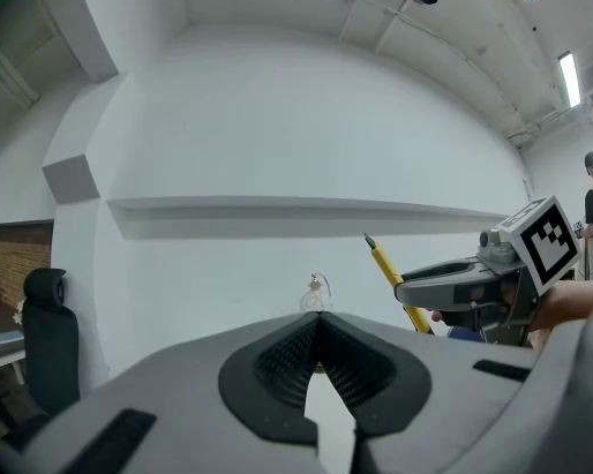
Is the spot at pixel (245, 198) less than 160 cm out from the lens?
yep
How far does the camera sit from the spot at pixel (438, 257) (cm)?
96 cm
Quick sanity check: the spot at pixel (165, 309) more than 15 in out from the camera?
yep
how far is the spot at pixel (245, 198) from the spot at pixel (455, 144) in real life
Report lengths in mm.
1575 mm
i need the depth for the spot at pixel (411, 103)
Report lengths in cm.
91 cm
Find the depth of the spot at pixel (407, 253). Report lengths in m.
0.92 m
